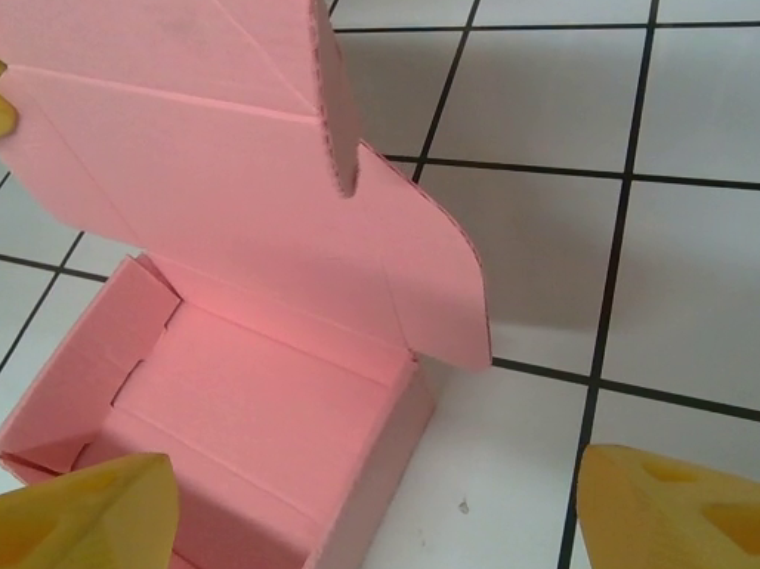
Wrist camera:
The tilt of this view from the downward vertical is 32°.
